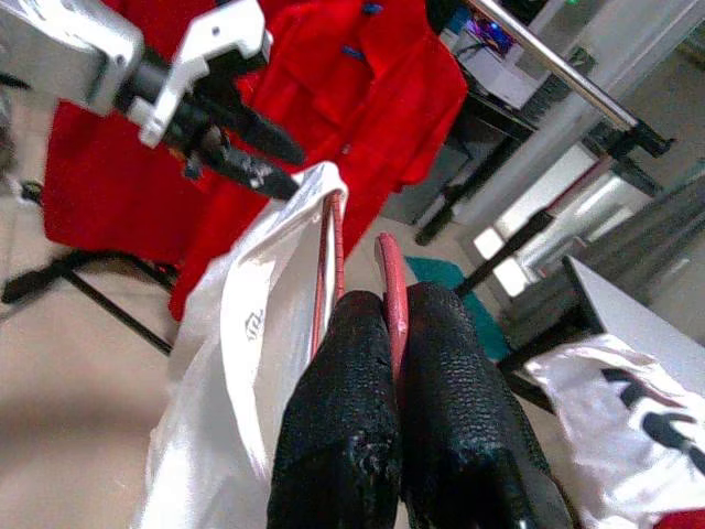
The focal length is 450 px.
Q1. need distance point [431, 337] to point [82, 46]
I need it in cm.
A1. 28.4

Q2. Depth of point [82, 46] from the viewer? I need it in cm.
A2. 25.4

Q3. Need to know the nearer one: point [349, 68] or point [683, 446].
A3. point [683, 446]

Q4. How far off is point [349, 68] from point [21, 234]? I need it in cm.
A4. 88.2

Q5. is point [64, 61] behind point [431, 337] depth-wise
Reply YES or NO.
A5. YES

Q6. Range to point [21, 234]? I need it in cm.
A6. 102.7

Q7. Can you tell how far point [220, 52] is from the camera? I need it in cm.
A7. 26.4

